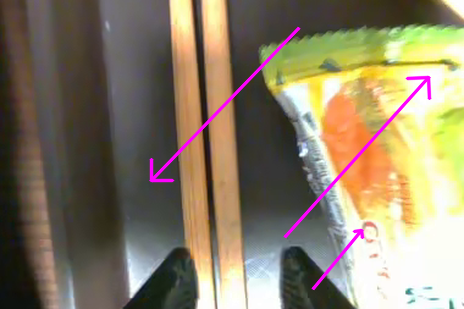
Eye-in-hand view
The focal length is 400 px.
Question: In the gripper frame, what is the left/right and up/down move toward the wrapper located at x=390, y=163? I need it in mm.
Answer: 42 right / 18 up

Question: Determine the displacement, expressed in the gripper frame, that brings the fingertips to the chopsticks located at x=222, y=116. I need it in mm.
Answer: 2 left / 26 up / 31 forward

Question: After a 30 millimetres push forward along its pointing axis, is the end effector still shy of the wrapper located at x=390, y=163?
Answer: no

